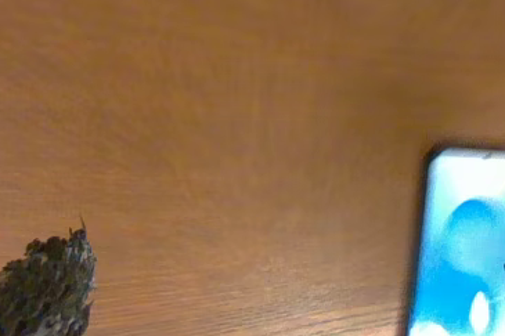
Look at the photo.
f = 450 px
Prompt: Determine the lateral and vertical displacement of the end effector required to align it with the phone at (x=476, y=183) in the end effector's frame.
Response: Move 10.2 centimetres right and 8.6 centimetres down.

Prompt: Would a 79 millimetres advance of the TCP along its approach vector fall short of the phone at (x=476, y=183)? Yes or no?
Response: yes

